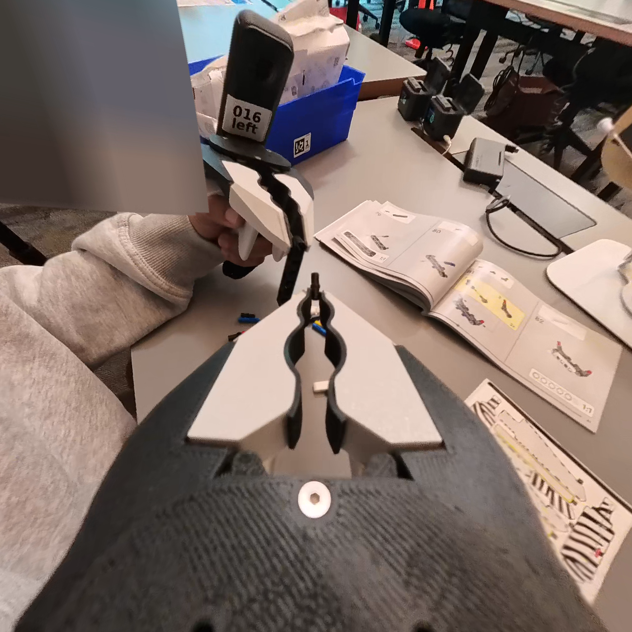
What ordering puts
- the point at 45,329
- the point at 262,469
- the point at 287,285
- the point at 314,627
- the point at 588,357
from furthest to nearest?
1. the point at 588,357
2. the point at 45,329
3. the point at 287,285
4. the point at 262,469
5. the point at 314,627

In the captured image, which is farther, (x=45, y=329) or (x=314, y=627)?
(x=45, y=329)

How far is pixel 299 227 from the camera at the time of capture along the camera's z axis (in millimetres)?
173

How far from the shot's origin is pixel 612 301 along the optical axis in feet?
1.111

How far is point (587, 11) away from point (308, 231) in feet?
6.795

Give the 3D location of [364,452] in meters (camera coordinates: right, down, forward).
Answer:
(0.013, 0.036, 0.070)

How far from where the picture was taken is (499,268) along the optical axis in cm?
34.5

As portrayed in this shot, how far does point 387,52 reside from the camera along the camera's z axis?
2.481 ft

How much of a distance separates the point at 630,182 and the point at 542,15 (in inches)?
68.29

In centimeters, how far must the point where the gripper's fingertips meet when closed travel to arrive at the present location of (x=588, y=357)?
34.3

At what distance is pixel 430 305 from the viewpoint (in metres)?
0.300

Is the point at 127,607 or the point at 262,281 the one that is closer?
the point at 127,607

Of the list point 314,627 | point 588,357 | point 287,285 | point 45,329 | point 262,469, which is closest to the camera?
point 314,627

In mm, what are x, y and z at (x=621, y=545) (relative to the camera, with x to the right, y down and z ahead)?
(243, 183, 211)

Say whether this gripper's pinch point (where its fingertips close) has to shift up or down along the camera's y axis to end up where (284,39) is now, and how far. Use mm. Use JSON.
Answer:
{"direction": "up", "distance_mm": 190}

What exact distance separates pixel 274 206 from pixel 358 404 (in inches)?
5.64

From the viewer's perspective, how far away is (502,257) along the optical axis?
379 millimetres

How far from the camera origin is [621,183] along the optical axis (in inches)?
10.52

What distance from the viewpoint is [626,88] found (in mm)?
1231

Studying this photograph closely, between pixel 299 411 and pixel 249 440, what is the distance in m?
0.016

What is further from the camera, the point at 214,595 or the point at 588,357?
the point at 588,357

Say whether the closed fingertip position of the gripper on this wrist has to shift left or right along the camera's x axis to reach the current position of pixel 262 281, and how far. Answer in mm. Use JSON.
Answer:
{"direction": "left", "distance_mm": 67}

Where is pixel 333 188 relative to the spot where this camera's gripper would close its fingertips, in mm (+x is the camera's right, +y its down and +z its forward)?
(29, -202, 296)

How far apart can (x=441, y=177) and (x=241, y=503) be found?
1.866 feet

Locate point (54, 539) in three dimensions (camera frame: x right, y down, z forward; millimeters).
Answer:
(-152, 130, 154)

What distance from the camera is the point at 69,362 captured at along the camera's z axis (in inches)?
9.13

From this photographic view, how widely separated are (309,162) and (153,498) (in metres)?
0.539
